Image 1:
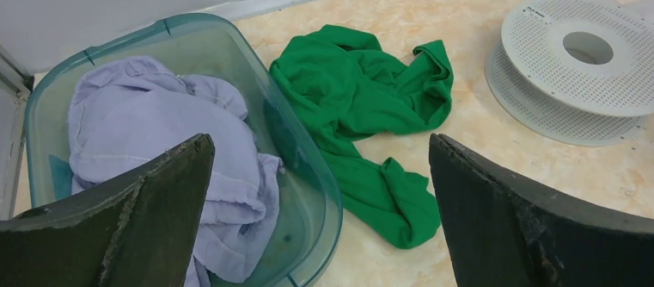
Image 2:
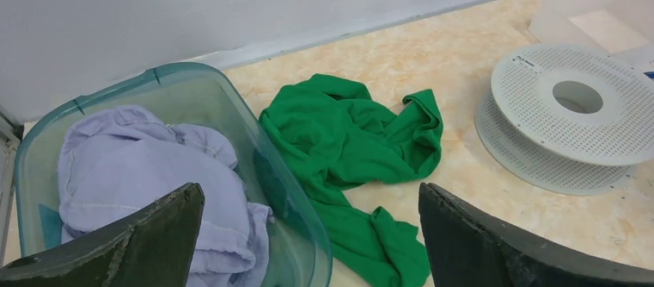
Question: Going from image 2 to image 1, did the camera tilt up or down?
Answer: Down

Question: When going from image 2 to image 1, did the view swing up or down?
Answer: Down

